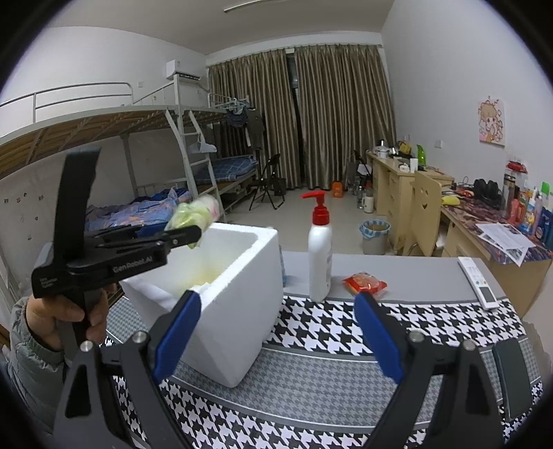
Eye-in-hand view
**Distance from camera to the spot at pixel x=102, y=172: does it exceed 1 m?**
Yes.

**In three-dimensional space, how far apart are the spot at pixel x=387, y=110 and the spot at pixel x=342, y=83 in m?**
About 0.9 m.

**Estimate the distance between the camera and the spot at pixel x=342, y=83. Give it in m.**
About 2.8 m.

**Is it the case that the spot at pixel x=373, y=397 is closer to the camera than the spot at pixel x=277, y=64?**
Yes.

